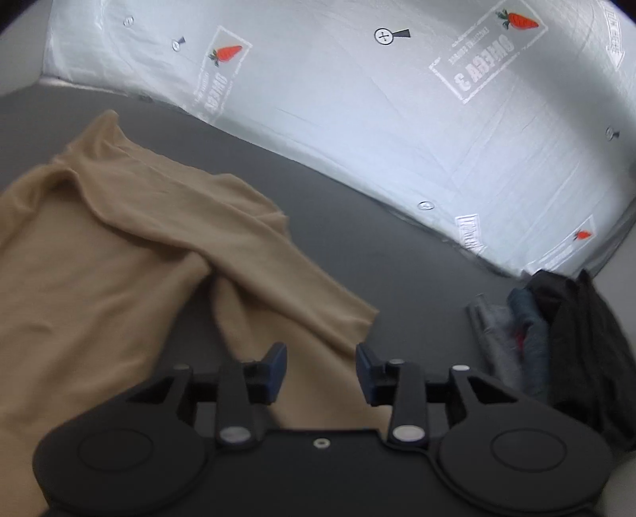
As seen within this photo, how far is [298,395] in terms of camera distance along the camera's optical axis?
215 millimetres

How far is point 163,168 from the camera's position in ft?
1.137

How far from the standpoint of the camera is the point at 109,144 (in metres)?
0.318

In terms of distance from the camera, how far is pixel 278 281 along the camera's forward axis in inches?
11.22

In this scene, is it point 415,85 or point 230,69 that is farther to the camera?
point 230,69

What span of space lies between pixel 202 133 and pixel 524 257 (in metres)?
0.733

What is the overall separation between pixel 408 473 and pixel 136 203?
341mm

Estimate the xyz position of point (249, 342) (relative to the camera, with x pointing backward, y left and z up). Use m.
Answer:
(-0.226, 0.059, -0.051)

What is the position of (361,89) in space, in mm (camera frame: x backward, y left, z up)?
(-391, -57, 288)

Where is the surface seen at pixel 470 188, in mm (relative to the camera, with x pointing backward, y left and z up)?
(-478, -264, 160)

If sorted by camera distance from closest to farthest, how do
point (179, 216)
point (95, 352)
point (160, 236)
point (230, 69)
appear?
1. point (95, 352)
2. point (160, 236)
3. point (179, 216)
4. point (230, 69)

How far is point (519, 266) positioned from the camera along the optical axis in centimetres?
60.0

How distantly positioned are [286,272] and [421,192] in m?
0.335

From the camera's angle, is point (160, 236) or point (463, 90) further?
point (463, 90)

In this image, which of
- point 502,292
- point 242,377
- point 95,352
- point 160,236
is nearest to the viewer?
point 242,377

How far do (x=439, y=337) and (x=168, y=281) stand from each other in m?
0.313

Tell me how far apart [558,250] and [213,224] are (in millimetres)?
721

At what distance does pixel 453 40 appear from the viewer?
11.76 inches

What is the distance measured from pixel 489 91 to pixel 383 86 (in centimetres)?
16.9

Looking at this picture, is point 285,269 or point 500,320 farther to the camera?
point 500,320

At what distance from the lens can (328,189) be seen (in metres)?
0.512

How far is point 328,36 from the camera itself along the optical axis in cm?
34.0

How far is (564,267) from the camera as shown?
0.575m
